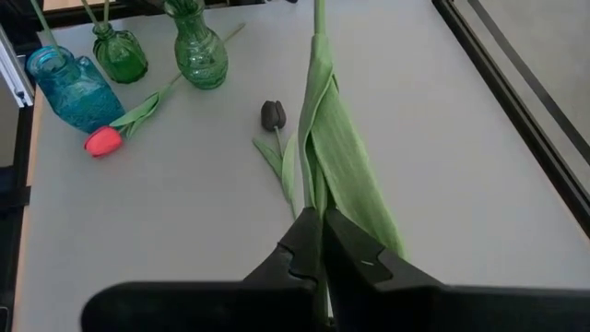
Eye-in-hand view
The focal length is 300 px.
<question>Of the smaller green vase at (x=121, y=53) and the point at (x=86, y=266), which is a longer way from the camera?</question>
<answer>The smaller green vase at (x=121, y=53) is the farther one.</answer>
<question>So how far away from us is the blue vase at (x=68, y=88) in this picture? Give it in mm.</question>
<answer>Estimated at 348 millimeters.</answer>
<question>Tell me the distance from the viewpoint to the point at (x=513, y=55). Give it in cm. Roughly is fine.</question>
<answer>Approximately 172 centimeters.</answer>
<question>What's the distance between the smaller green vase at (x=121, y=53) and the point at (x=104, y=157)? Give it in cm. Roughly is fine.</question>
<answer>Somewhere around 16 centimeters.</answer>
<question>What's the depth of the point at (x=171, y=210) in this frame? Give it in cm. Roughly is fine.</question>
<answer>Approximately 39 centimeters.</answer>
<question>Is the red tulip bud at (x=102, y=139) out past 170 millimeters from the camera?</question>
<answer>yep</answer>
